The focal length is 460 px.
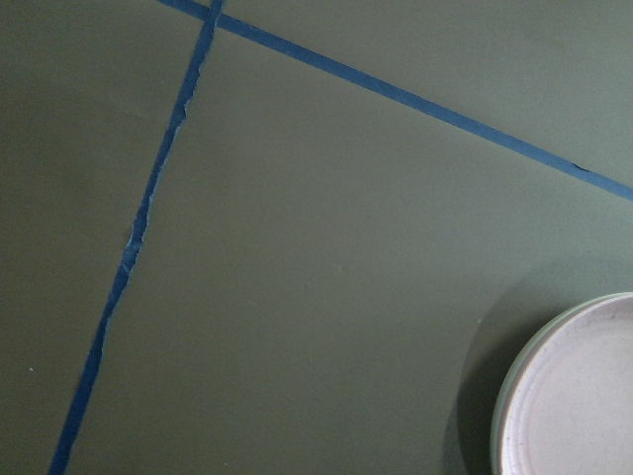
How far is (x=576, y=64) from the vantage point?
370 mm

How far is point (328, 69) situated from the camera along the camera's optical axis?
1.082 ft

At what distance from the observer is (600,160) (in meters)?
0.38

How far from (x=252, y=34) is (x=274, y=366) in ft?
0.77

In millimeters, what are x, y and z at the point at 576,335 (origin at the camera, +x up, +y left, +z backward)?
(-72, -195, -345)

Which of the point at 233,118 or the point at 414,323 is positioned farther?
the point at 414,323

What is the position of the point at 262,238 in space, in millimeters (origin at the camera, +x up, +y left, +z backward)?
(1, 38, -323)

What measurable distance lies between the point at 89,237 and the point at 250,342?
0.13 meters

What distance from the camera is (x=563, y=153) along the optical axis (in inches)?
14.49

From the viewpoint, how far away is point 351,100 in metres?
0.33

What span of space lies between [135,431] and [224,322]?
0.303ft

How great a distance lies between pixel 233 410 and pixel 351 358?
9.0cm

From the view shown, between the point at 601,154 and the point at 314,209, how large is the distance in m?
0.24

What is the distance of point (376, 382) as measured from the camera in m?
0.34

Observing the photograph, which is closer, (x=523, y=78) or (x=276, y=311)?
(x=276, y=311)

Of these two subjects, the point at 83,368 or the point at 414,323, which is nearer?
the point at 83,368

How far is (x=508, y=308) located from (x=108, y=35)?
34.8cm

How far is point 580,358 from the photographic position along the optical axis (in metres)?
0.35

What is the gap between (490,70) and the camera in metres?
0.35

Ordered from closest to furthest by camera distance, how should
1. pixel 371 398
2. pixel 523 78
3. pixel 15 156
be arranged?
pixel 15 156
pixel 371 398
pixel 523 78

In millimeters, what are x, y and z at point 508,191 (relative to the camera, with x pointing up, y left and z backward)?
(38, -150, -359)

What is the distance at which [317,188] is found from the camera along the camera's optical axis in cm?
33.0

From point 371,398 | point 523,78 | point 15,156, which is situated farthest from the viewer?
point 523,78
